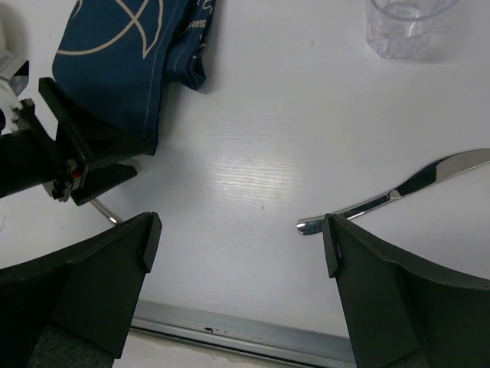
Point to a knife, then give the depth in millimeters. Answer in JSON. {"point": [398, 195], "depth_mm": 327}
